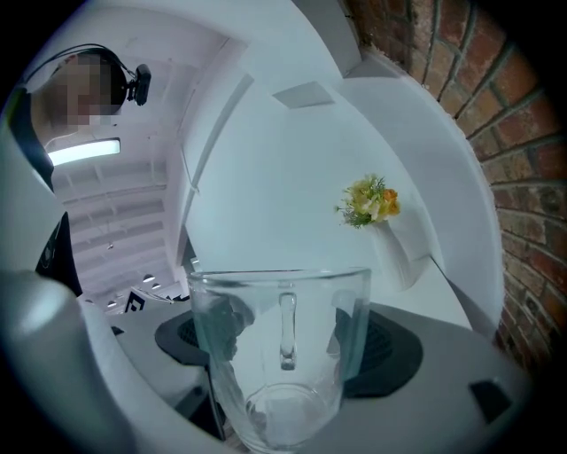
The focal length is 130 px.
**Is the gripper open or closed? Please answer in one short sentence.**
The gripper is partly open, with its jaws on either side of a clear glass vessel.

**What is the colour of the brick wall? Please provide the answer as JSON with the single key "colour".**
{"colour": "reddish-brown"}

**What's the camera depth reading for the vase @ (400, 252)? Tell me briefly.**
30.7 centimeters, roughly.

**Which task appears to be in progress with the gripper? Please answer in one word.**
Grasping

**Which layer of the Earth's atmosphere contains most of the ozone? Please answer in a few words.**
The stratosphere

